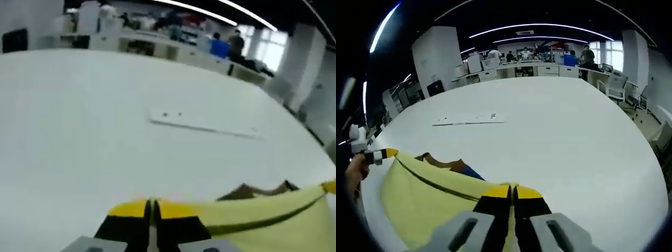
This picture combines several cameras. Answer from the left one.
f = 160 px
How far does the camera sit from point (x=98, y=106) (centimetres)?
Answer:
28.4
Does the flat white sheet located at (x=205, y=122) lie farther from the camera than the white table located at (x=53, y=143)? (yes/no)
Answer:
yes
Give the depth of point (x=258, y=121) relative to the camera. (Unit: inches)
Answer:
16.8
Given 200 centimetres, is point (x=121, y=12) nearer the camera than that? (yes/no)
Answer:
no
